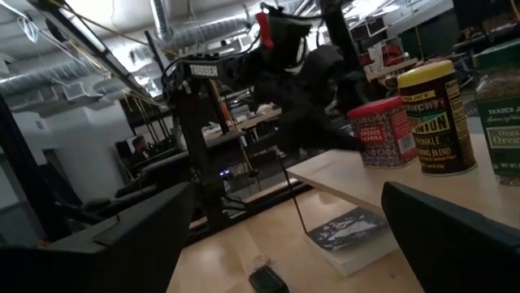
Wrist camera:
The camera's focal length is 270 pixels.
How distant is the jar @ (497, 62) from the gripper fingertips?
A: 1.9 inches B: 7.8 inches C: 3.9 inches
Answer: B
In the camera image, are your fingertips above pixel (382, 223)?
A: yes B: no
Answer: A
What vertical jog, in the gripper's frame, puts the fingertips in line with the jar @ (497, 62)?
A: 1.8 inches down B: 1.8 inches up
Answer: B
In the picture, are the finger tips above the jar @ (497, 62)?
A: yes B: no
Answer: B
